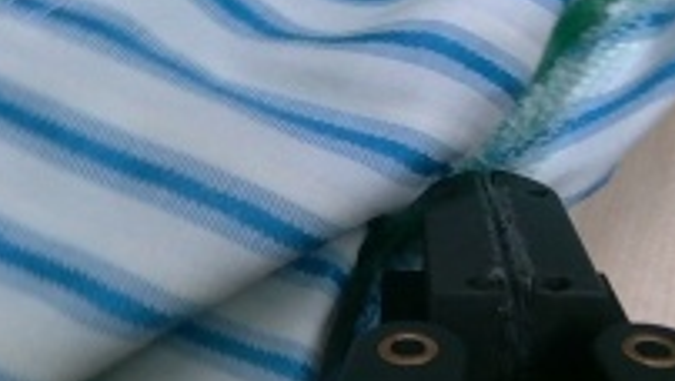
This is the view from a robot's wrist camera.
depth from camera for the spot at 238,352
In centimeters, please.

9.2 cm

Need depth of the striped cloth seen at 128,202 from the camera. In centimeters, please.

8.6 cm

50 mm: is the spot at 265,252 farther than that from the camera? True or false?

true

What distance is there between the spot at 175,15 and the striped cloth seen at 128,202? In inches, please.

1.1 in

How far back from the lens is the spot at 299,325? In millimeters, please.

92 mm

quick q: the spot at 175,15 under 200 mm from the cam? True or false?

true

